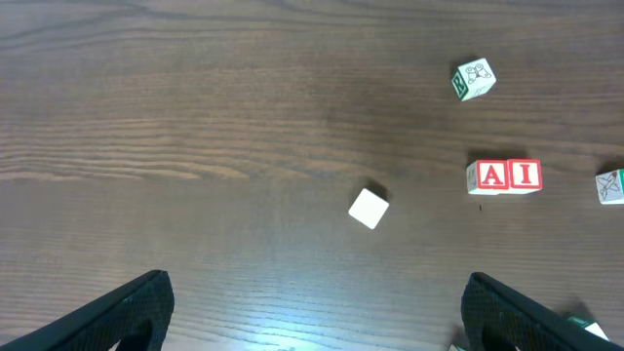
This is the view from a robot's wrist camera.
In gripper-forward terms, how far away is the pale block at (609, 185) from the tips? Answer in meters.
0.201 m
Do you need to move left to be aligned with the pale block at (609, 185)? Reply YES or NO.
NO
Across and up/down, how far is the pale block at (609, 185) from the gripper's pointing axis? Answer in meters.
0.289 m right, 0.072 m down
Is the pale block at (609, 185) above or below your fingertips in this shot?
above
